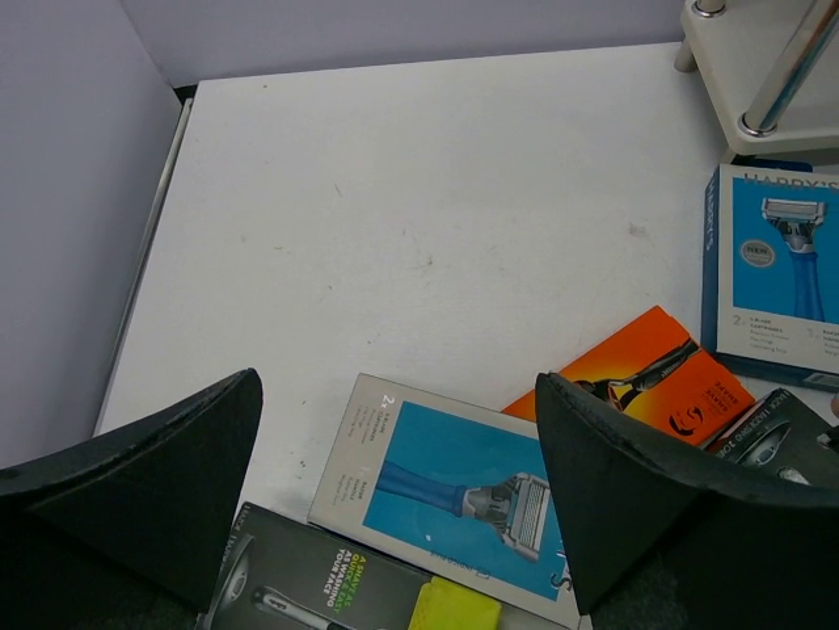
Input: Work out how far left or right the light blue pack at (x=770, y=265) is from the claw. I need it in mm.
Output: 284 mm right.
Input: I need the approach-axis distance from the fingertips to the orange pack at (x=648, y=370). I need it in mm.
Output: 139 mm.
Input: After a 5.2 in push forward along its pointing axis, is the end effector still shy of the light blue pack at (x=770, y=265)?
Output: Yes.
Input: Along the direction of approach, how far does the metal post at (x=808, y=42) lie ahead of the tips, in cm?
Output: 30.5 cm.
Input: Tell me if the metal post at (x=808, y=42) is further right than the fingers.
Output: Yes.
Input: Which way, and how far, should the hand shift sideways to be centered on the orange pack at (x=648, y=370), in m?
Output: 0.179 m right.
